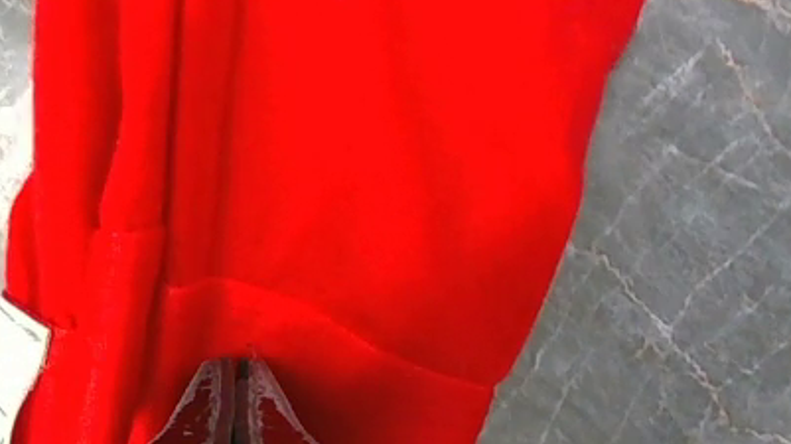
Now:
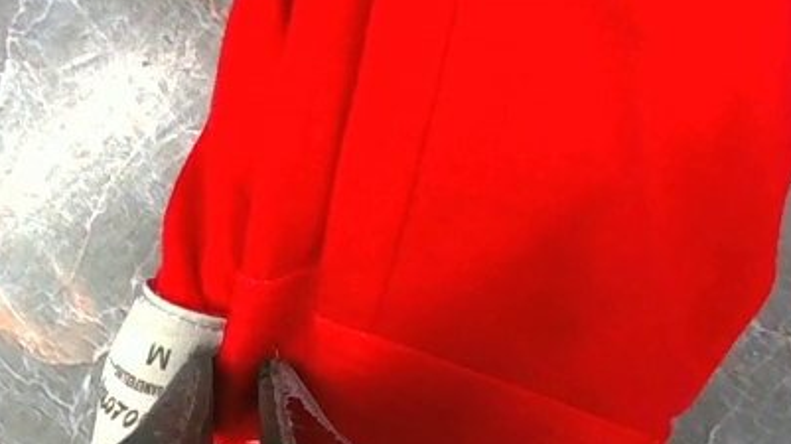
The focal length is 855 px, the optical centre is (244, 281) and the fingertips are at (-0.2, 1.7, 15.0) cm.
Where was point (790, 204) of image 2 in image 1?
[591, 125]
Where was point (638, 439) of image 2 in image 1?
[469, 388]
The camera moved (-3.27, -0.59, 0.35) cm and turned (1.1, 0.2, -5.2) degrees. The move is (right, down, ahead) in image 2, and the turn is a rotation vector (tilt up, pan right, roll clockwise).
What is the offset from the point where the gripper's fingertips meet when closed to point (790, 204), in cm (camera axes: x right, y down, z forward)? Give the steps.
In image 1: (591, 125)
Lens distortion: small
Without the rotation = (591, 125) rotated by (-1.1, -0.2, 5.2) degrees = (598, 174)
Disparity in x = 598 - 790 = -192 px
Pixels from centre = 598 - 244 = 354 px
Depth = (focal length * move right - pixels from centre * move ahead) / disparity = (855 * (-3.27) - 354 * 0.35) / (-192) = (-2795.85 - 123.9) / (-192) = -2919.75 / (-192) = 15.2 cm
Right of the camera = (x - centre x) * depth / focal length = (790 - 244) * 15.2 / 855 = 9.7 cm
Down from the camera = (y - centre y) * depth / focal length = (204 - 281) * 15.2 / 855 = -1.4 cm
From the fingertips = (right, down, depth) - fingertips = (9.7, -1.4, 15.2) - (-0.2, 1.7, 15.0) = (9.9, -3.1, 0.2) cm
Between the fingers? no
